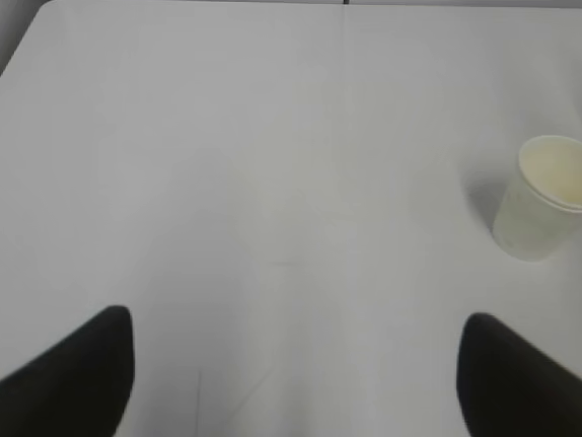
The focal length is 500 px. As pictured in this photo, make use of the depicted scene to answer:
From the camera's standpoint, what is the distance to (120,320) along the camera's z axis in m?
0.109

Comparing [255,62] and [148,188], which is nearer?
[148,188]

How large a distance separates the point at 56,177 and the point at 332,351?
11.40 inches

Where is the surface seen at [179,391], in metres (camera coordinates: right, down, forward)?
(-0.073, 0.115, 0.337)

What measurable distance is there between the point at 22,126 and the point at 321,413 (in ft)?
1.290

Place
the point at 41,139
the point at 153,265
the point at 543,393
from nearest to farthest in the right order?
the point at 543,393
the point at 153,265
the point at 41,139

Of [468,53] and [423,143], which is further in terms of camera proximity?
[468,53]

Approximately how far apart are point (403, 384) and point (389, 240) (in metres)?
0.120

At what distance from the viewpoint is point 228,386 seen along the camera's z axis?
33.9 centimetres

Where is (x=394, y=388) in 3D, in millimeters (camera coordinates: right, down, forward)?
(70, 115, 342)

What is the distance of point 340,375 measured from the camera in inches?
13.63

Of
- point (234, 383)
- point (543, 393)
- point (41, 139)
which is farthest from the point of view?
point (41, 139)

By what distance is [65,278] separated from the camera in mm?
388

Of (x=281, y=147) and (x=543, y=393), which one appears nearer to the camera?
(x=543, y=393)

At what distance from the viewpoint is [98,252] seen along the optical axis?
1.324 ft

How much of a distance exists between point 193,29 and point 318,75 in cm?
17.5

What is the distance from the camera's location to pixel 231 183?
1.491ft

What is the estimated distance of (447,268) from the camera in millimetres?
402

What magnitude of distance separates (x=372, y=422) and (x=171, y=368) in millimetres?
138

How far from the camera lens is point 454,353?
1.178 feet

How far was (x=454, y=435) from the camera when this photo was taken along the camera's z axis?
1.065 ft

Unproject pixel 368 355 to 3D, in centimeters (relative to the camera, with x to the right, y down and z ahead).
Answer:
(5.5, 9.6, 35.6)

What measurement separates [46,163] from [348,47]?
358 millimetres
